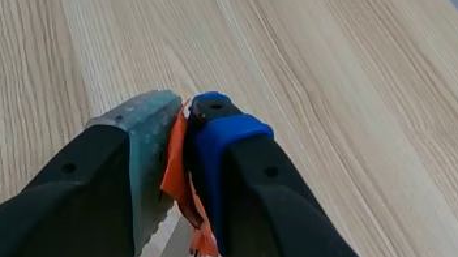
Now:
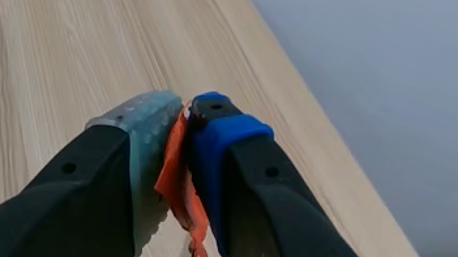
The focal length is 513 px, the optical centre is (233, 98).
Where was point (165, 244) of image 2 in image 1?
hidden
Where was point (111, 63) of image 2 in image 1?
out of view
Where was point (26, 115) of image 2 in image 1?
out of view
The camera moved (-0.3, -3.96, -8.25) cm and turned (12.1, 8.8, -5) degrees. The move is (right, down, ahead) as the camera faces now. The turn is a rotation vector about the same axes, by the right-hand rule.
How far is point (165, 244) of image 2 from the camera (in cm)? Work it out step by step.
Match in image 1: hidden, so can't triangulate
Depth ≈ 48.4 cm
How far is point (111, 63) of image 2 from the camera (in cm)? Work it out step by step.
Match in image 1: out of view, so can't triangulate
Depth ≈ 63.3 cm
